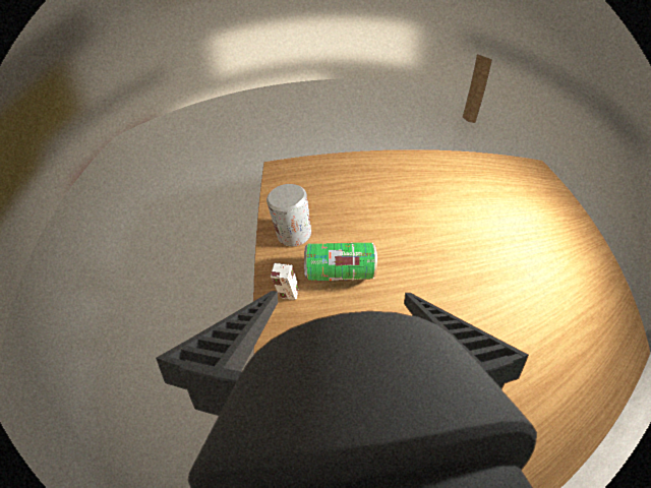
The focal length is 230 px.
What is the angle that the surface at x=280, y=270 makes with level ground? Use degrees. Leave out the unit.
0
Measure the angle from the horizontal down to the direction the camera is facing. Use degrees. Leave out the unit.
53
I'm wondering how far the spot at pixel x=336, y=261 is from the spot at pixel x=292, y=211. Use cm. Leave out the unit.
11
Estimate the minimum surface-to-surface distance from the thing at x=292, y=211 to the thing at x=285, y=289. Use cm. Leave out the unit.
9
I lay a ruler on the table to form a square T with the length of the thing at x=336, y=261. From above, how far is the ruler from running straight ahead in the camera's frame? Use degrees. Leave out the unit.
0
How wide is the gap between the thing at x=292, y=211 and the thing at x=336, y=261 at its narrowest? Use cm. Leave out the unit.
3
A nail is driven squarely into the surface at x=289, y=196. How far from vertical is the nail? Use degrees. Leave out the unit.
0
